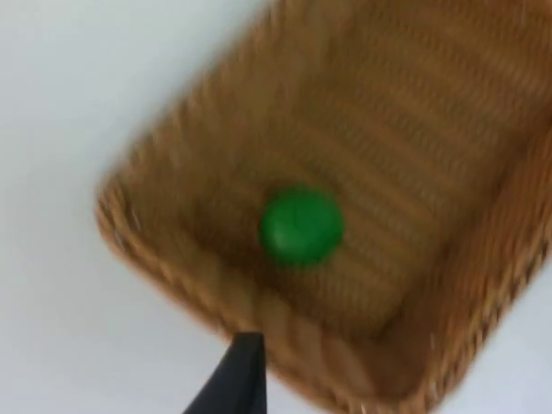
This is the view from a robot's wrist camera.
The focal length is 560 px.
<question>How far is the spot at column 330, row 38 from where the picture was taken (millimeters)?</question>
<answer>Looks like 329 millimeters.</answer>
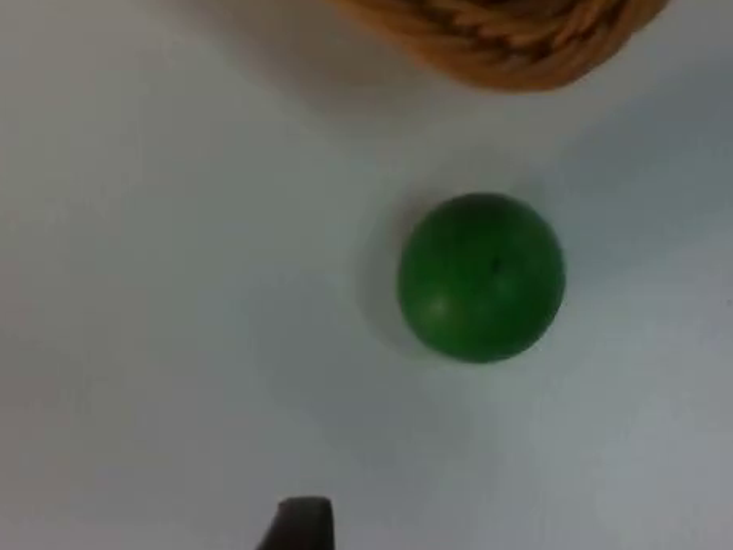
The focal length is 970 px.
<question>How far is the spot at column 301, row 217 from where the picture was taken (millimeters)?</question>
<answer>Looks like 267 millimeters.</answer>
